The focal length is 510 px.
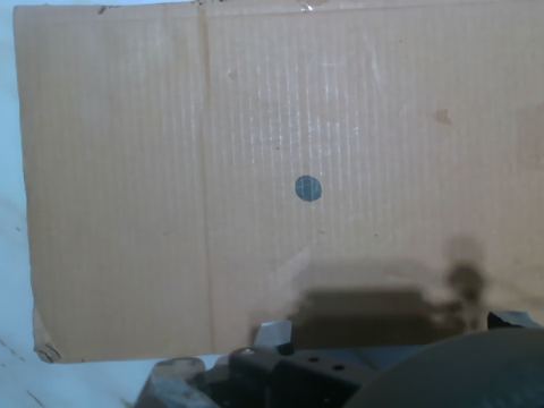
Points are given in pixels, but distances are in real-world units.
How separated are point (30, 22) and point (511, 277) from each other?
0.443 metres

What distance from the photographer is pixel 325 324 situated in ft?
1.380

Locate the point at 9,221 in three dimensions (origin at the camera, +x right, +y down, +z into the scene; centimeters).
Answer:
(-21.6, 1.5, 43.7)

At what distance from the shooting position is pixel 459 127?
41.4 cm

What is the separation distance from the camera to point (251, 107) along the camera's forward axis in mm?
423

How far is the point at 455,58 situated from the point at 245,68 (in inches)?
6.74

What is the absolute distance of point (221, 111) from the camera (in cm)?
42.4

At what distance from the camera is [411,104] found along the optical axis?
41.5cm

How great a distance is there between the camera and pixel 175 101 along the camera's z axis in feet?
1.393

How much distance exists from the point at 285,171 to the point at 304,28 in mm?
117

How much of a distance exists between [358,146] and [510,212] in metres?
0.135

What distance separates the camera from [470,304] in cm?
41.5

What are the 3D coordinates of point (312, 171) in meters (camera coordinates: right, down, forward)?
(0.033, -0.027, 0.421)

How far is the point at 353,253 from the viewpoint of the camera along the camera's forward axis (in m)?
0.420

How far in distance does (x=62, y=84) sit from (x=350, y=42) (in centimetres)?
23.6

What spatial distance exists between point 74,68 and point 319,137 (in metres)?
0.206

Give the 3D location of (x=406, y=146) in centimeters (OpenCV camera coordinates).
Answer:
(11.0, -4.7, 41.6)

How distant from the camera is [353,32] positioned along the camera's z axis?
417 mm
